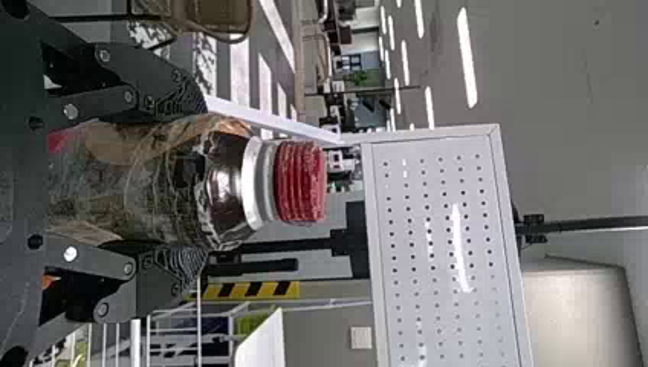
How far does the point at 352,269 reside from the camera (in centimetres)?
145.2

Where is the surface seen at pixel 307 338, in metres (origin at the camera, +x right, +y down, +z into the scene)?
(-0.103, 0.995, 2.095)

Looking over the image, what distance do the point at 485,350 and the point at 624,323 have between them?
2.171 metres

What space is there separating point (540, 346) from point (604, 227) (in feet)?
3.440

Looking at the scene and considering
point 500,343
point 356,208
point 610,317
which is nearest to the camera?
point 500,343

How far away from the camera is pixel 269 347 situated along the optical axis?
1.426 metres

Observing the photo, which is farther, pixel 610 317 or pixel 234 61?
pixel 234 61

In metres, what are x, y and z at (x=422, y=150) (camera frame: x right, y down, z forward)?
(0.136, -0.044, 0.459)

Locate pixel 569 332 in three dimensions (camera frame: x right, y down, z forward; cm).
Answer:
(142.0, 87.2, 189.8)

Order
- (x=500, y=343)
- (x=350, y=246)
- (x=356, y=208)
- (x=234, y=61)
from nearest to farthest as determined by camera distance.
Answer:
1. (x=500, y=343)
2. (x=350, y=246)
3. (x=356, y=208)
4. (x=234, y=61)

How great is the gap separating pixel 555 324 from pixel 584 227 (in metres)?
0.991

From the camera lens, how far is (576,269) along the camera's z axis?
6.384ft

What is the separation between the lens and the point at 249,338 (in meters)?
1.206

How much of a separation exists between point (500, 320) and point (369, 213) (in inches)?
8.46

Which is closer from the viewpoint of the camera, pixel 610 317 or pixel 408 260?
pixel 408 260

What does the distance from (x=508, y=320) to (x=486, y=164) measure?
203 millimetres

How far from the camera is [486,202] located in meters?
0.441

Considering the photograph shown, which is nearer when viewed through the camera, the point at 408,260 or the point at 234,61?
the point at 408,260

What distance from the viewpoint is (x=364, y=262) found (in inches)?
55.96

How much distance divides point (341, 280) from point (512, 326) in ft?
5.800

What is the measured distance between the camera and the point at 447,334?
424 millimetres

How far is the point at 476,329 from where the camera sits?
42.1 centimetres

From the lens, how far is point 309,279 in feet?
7.104
